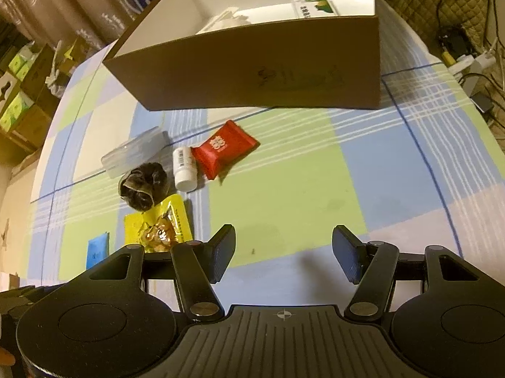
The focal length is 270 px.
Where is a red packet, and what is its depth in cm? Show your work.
Position in the image: (229, 143)
Endpoints: (200, 165), (243, 131)
Size in the image = √((243 - 200)² + (165 - 131)²) = 55 px
Real size ≈ 6.1 cm
Distance = focal length · real size / size in the image = 270 · 6.1 / 55 = 29.9 cm
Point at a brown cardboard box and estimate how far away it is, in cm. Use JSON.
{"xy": [283, 59], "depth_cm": 24.4}
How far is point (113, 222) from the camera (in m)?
0.309
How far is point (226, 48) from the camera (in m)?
0.241
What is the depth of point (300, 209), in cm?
25.2
